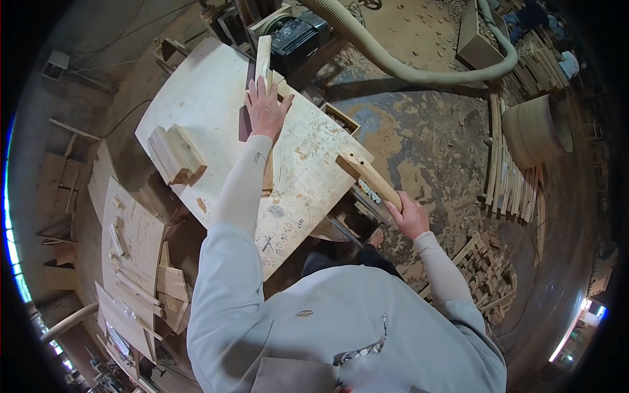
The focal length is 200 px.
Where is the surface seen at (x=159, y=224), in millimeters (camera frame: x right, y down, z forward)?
(-649, 109, 647)

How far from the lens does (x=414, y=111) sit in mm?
1451

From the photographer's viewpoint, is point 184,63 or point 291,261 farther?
point 291,261

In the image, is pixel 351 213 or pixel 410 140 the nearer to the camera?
pixel 351 213

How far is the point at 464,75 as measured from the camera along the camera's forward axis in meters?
1.297

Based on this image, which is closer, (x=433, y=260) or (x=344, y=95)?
(x=433, y=260)

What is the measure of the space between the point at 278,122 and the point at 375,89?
1305 mm

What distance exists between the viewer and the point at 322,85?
1471mm

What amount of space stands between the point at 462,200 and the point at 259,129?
178.7 centimetres

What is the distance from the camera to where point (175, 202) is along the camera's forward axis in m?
0.967

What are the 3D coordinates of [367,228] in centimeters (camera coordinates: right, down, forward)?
(21.4, 12.5, 81.6)

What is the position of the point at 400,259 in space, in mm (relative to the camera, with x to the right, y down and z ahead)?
(690, 502, 1500)

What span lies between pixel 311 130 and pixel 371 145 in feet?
3.404

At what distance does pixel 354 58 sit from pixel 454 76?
97.3cm

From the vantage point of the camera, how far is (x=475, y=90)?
1503 millimetres

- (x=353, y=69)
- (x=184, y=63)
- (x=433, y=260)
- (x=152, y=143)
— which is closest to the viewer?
(x=433, y=260)

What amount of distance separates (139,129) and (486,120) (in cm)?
273.9

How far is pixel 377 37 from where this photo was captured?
4.831 feet

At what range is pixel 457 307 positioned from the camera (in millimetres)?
286

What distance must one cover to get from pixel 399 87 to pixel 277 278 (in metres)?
1.917

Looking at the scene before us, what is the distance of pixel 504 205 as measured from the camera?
1.345m

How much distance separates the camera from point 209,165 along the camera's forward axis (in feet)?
1.828

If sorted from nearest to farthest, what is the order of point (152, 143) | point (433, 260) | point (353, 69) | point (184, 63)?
point (433, 260) < point (152, 143) < point (184, 63) < point (353, 69)
